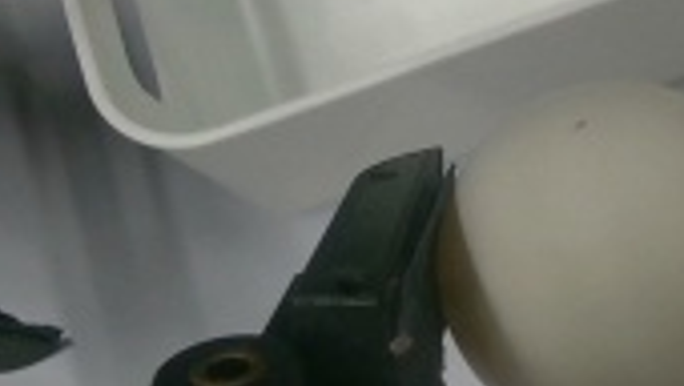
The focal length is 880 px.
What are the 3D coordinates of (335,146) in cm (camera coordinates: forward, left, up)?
(22.1, 0.0, 1.1)

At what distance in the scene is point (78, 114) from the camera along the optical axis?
1.004 feet

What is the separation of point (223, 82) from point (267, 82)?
0.84 inches

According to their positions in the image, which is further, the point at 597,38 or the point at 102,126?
the point at 102,126

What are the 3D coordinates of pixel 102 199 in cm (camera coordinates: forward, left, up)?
(29.7, 7.3, -0.2)

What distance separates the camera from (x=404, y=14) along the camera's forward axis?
293 millimetres

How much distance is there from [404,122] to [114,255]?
0.117m

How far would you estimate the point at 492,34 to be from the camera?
0.184 metres

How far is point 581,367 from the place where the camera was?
7.1 centimetres

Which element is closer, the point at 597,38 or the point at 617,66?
the point at 597,38

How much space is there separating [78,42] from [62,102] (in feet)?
0.377

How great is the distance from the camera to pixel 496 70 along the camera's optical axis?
0.202 m

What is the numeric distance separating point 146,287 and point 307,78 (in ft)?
0.269

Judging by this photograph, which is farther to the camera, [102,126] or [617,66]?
[102,126]

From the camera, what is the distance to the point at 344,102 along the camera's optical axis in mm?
192

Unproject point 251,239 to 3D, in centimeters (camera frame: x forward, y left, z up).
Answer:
(28.5, 2.6, -1.4)

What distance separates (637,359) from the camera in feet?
0.229

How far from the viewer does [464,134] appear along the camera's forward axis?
245mm

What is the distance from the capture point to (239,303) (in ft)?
0.919

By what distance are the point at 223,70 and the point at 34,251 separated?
0.083 m

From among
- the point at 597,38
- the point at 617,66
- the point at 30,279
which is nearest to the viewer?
the point at 597,38

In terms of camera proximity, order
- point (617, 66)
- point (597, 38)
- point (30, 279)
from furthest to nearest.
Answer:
point (30, 279)
point (617, 66)
point (597, 38)
